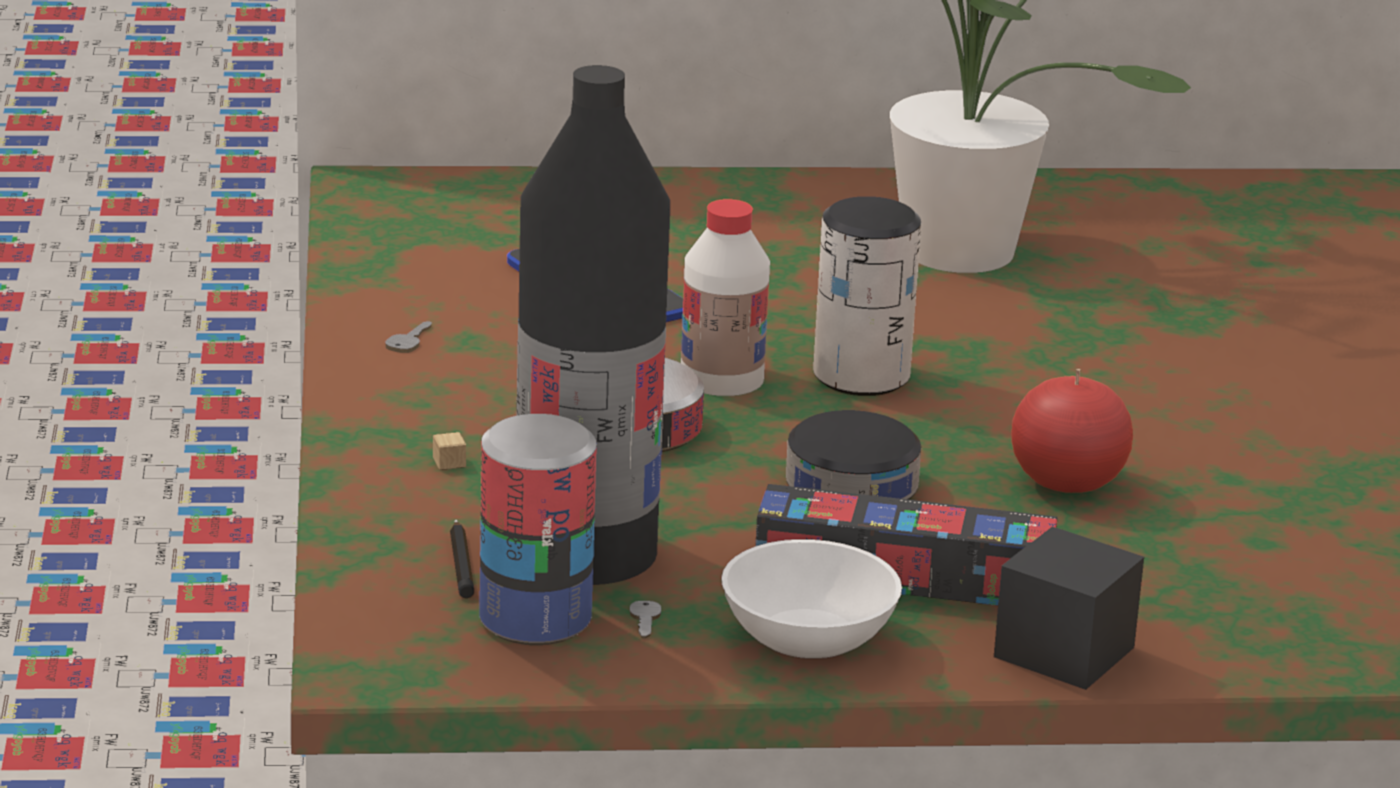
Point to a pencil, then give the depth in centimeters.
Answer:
(462, 561), 205.6 centimeters

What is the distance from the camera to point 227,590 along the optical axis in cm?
372.3

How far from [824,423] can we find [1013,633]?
258 millimetres

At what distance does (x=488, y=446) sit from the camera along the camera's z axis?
6.397 ft

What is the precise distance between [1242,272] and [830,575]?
61.4 centimetres

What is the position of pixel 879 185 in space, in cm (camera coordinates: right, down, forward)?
(13.9, -16.2, 264.3)

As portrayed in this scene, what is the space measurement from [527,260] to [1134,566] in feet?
1.295

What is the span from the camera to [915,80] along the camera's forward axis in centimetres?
264.7

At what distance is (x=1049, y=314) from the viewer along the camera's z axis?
7.996 ft

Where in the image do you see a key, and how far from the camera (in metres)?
(407, 340), 2.348 metres

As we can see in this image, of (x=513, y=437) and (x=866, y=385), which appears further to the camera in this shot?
(x=866, y=385)

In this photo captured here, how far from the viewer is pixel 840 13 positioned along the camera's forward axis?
103.06 inches

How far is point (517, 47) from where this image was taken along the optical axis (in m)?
2.607

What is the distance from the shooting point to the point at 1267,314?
8.045 feet

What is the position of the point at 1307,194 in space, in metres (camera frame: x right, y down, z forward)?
(0.474, -0.156, 2.661)

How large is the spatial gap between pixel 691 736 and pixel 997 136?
0.680 m

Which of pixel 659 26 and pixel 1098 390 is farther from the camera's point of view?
pixel 659 26

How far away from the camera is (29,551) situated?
149.01 inches

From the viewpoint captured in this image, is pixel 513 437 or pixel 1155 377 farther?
pixel 1155 377
